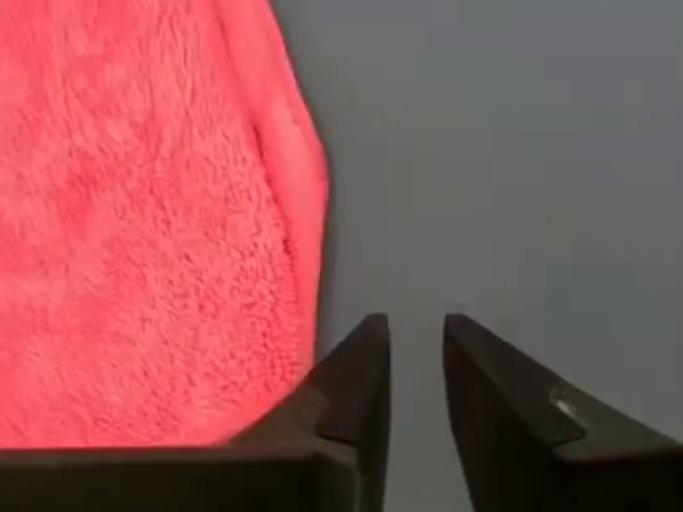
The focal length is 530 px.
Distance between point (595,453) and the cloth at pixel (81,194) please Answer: Going straight from point (595,453) to the cloth at pixel (81,194) covers 169mm.
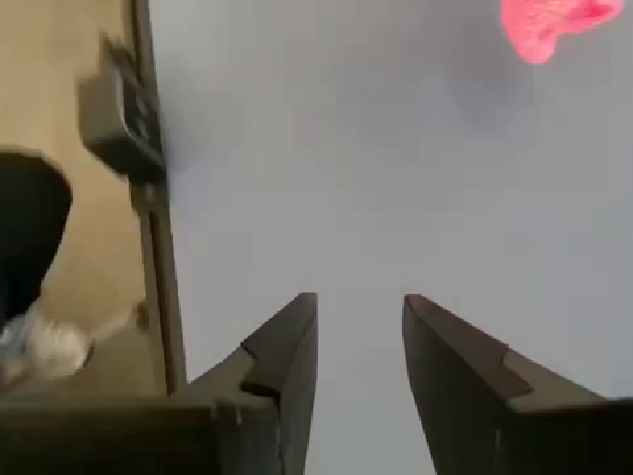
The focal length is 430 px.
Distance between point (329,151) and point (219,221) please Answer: Going straight from point (329,151) to point (219,221) covers 81mm.
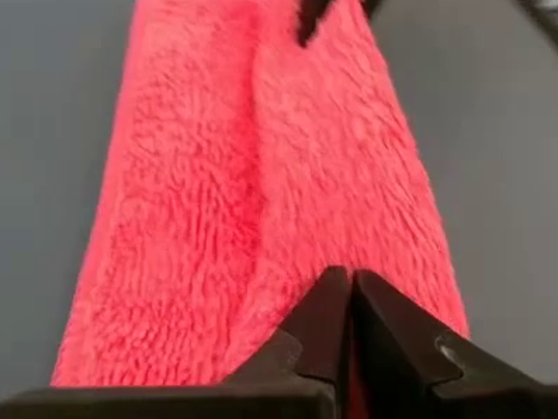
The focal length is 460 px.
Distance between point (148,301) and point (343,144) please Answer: Going straight from point (148,301) to point (343,144) covers 65mm.
